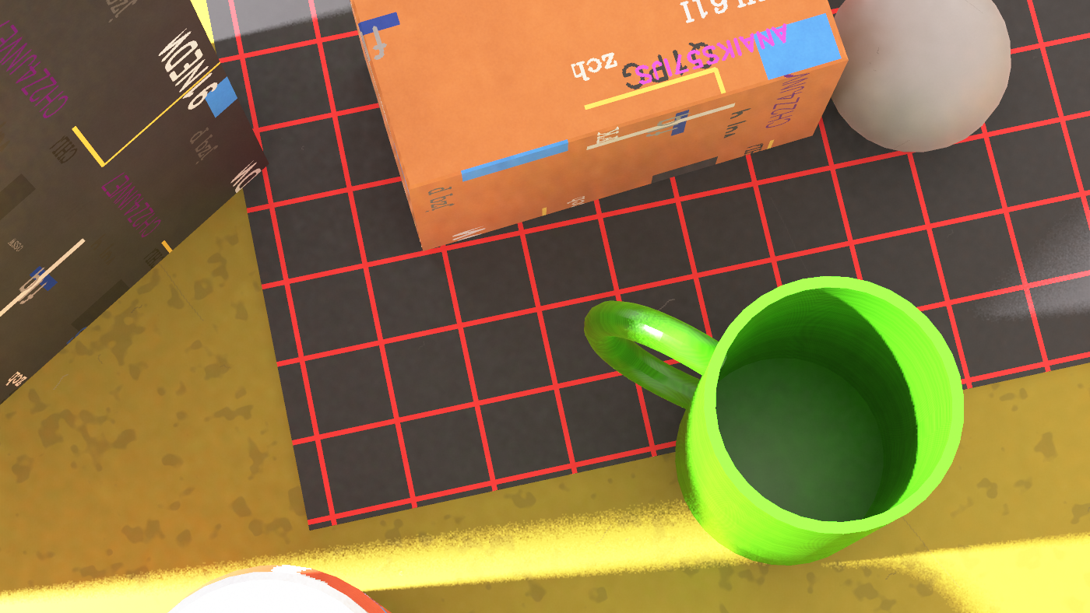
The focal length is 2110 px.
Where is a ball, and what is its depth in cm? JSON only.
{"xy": [921, 70], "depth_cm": 61.9}
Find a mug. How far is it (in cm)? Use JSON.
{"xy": [799, 412], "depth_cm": 65.0}
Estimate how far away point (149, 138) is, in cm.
56.9
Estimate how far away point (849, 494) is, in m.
0.645
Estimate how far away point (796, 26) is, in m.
0.594
